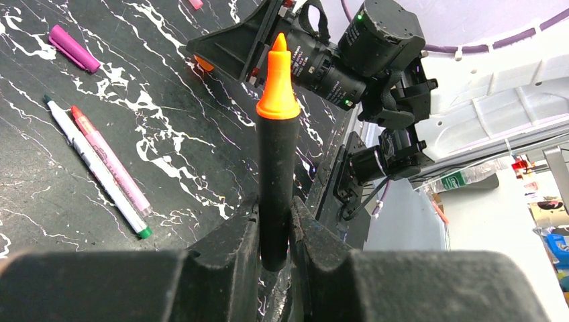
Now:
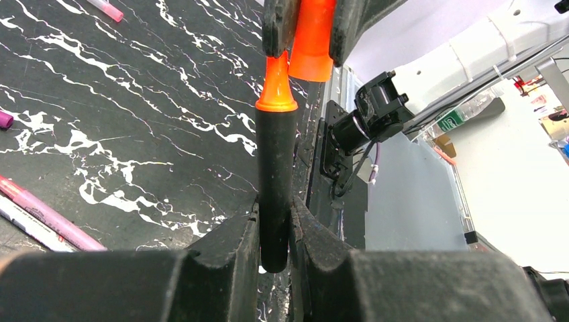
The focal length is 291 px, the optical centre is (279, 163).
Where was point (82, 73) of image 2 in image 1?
[159, 44]
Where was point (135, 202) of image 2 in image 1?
[178, 171]
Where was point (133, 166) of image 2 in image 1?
[183, 137]
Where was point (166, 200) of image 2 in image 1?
[204, 177]
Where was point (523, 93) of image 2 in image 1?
[518, 175]
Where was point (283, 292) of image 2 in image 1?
[281, 293]
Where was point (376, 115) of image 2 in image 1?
[395, 155]
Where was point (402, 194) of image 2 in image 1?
[398, 235]
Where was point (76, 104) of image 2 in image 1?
[149, 70]
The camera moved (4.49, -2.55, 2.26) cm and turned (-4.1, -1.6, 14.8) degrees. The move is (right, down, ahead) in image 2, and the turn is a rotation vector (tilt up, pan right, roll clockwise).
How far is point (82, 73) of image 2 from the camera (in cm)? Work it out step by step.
In image 1: (159, 44)
Lens distortion: small
Corrected for the turn = (159, 44) rotated by (4.1, 1.6, -14.8) degrees = (136, 56)
Parallax in x = 136 - 82 = 54 px
Pixels from centre = 136 - 279 = -143 px
Depth = (focal length * move right - pixels from centre * move ahead) / parallax = (291 * 4.49 - (-143) * 2.26) / 54 = (1306.59 - (-323.18)) / 54 = 1629.77 / 54 = 30.2 cm
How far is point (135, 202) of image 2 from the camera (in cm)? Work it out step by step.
In image 1: (178, 171)
Lens distortion: small
Corrected for the turn = (178, 171) rotated by (4.1, 1.6, -14.8) degrees = (190, 175)
Parallax in x = 190 - 135 = 55 px
Pixels from centre = 190 - 279 = -89 px
Depth = (focal length * move right - pixels from centre * move ahead) / parallax = (291 * 4.49 - (-89) * 2.26) / 55 = (1306.59 - (-201.14)) / 55 = 1507.73 / 55 = 27.4 cm
